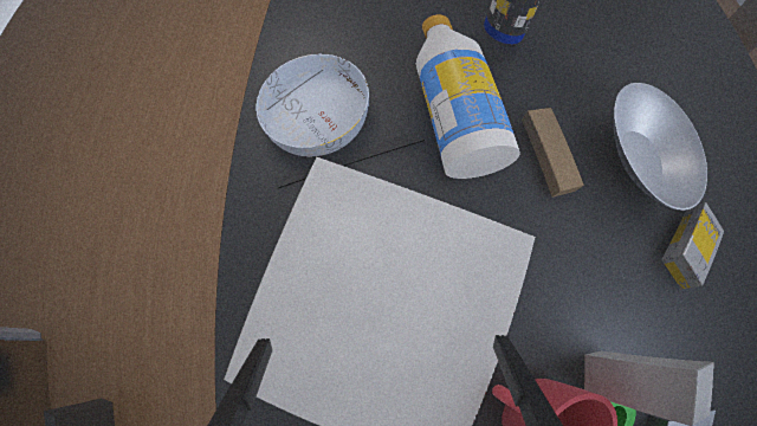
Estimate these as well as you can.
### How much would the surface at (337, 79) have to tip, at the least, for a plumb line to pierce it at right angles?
1 deg

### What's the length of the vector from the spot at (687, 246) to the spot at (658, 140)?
14.1 centimetres

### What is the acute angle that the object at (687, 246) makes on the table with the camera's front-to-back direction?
49 deg

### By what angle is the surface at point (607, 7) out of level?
0 deg

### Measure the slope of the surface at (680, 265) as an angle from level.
90 deg

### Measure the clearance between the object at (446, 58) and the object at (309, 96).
5.0 centimetres

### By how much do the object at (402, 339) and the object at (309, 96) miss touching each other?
1.7 centimetres

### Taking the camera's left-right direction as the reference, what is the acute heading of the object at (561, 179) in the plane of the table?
77 deg

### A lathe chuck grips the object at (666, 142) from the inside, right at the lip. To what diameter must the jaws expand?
14.8 centimetres

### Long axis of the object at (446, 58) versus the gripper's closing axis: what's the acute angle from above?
81 deg

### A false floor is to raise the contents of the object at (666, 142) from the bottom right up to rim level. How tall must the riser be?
4.6 centimetres

